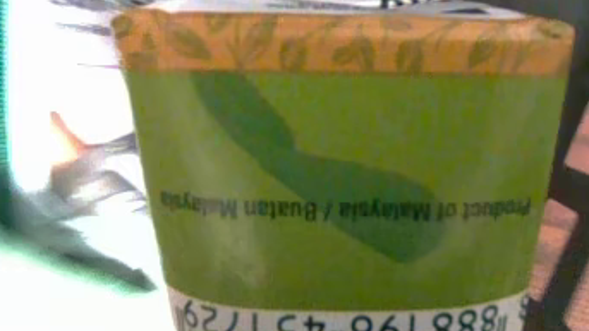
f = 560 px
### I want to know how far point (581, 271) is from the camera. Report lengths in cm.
13.4 centimeters.

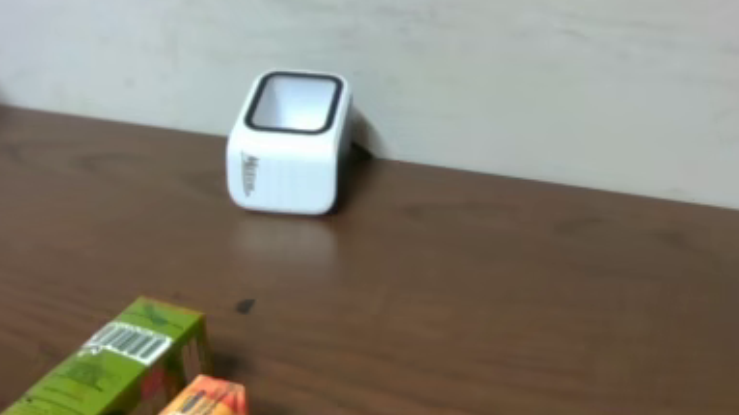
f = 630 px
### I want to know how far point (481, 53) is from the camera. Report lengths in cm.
56.4 centimeters.

